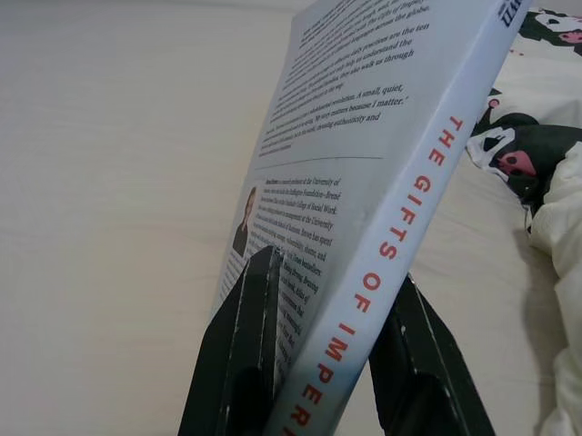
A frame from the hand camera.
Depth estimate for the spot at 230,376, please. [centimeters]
6.2cm
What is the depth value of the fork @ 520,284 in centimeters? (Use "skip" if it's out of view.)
skip
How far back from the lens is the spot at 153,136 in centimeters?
41.0cm
